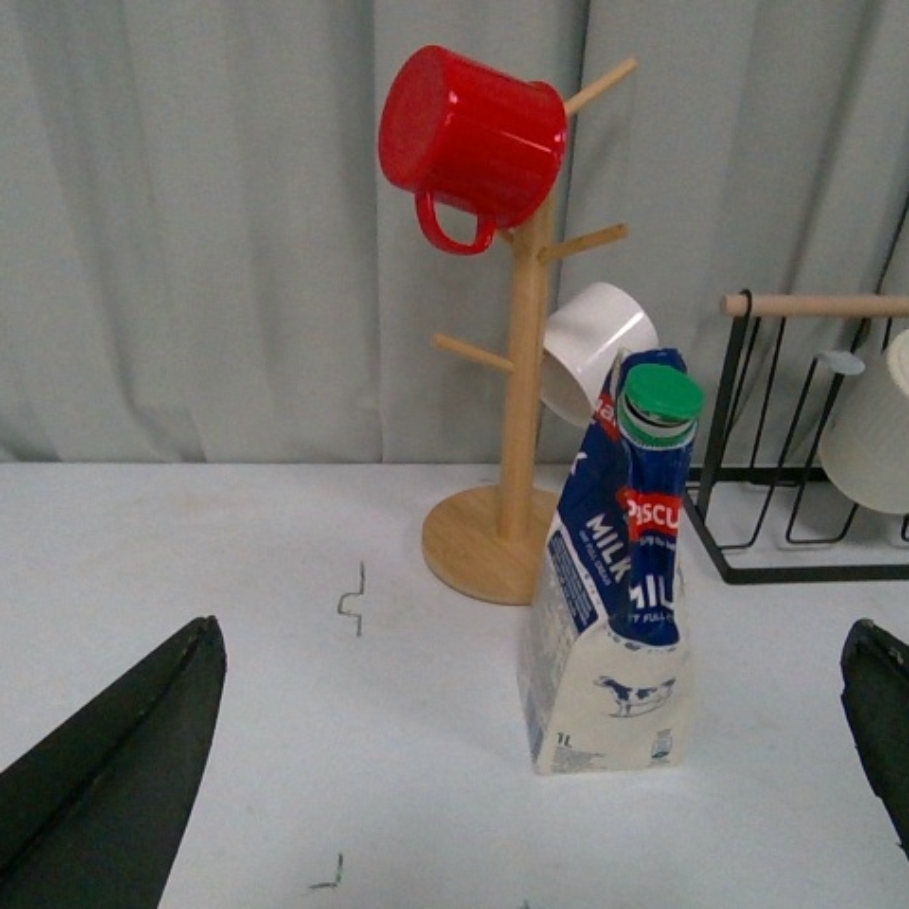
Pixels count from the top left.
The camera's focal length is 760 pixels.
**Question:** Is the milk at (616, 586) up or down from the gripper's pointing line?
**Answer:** down

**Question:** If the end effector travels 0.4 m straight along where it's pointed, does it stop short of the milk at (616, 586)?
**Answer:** no

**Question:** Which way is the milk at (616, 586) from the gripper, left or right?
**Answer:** right

